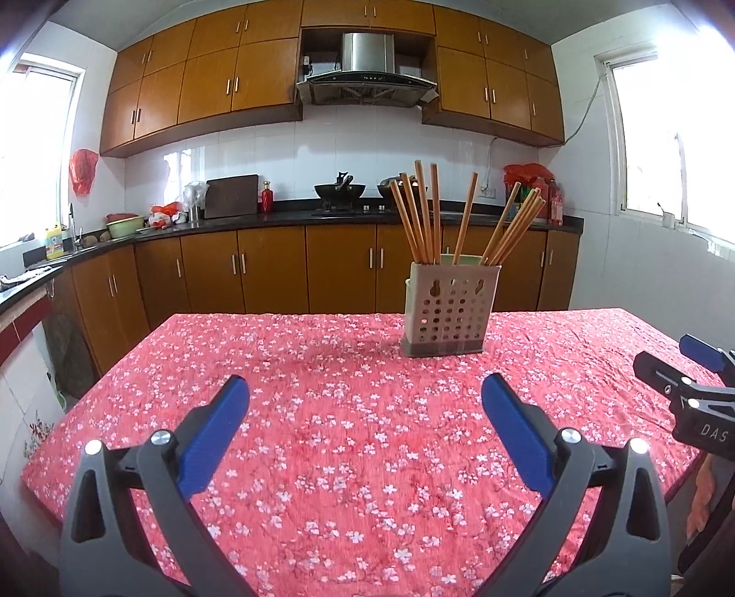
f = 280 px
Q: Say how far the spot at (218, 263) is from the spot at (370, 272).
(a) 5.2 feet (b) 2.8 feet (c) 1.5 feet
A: (b)
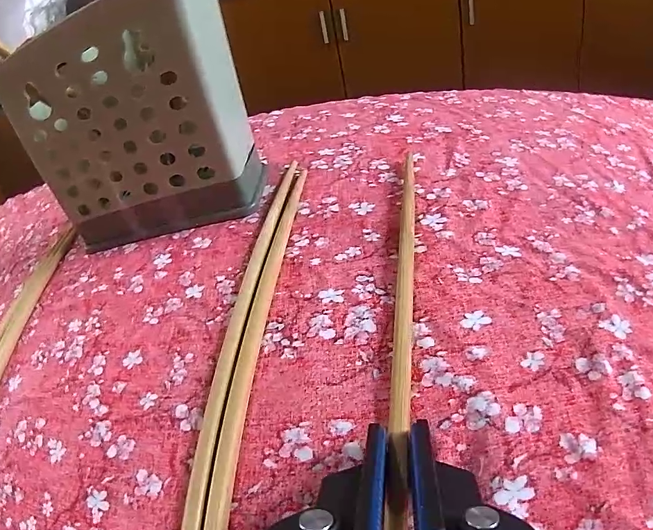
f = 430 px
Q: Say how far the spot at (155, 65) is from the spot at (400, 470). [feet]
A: 0.7 feet
